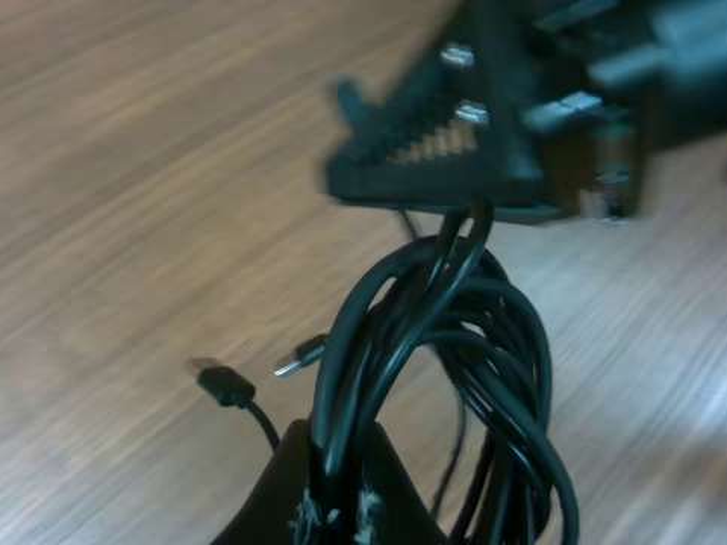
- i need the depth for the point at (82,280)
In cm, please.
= 31.2
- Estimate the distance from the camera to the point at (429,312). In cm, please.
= 9.4
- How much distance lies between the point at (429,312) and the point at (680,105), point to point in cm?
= 8.9
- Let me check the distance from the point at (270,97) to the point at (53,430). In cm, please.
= 28.4
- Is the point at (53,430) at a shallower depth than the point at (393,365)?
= Nope.
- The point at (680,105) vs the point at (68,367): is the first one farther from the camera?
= Nope.
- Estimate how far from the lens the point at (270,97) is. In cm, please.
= 39.6
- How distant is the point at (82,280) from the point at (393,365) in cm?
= 29.6
